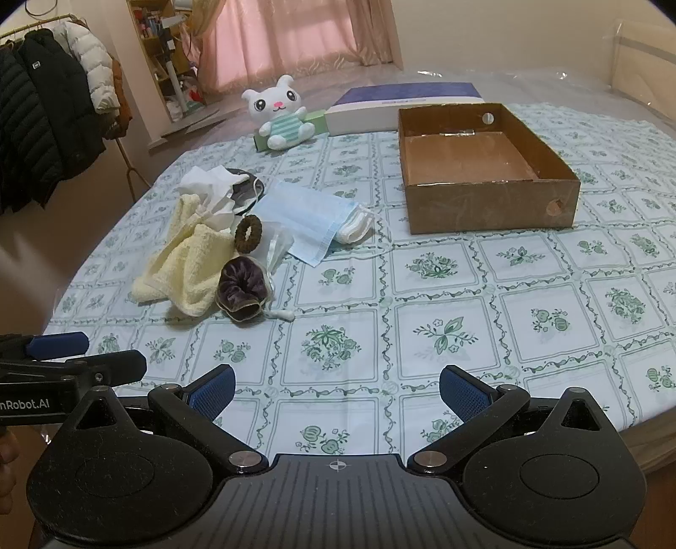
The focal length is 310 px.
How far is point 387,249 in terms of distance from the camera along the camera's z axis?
35.3 cm

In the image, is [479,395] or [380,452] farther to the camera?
[380,452]

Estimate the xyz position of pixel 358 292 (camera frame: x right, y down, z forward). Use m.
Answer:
(0.022, -0.001, 0.316)

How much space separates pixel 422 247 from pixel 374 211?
10.0 centimetres

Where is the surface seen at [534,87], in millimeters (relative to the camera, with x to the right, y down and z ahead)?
(716, -743, 797)

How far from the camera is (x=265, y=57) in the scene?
1742mm

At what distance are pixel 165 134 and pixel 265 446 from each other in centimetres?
186.9

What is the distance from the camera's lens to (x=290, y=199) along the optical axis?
1.410 feet

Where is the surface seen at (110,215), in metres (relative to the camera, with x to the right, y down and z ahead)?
(-1.185, -0.406, 1.321)

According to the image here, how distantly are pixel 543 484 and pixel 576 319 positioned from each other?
10.24 inches

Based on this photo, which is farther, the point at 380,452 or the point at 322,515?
the point at 380,452

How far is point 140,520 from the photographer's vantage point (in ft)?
0.112

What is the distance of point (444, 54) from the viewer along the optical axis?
108.9cm

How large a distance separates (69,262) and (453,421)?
5.273ft

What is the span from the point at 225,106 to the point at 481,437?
6.715 feet

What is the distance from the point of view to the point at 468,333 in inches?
10.01

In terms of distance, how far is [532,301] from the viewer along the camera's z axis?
256 millimetres

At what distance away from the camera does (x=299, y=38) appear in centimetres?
163.0

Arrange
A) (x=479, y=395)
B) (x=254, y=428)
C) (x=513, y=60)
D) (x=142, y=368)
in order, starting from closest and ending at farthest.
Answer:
(x=479, y=395)
(x=142, y=368)
(x=254, y=428)
(x=513, y=60)

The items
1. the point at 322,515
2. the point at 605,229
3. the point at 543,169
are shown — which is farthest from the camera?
the point at 543,169

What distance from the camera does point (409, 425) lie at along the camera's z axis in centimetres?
21.7

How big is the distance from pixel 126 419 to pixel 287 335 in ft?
0.775

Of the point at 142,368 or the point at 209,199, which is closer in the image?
the point at 142,368
